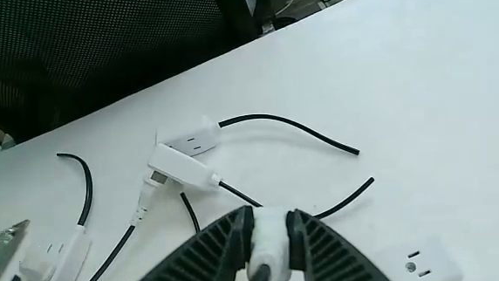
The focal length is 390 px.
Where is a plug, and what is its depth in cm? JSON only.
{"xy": [270, 251], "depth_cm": 11.9}
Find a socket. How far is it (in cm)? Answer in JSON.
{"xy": [427, 270], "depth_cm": 22.5}
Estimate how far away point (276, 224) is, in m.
0.131
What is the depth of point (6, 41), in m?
0.503
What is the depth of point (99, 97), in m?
0.613
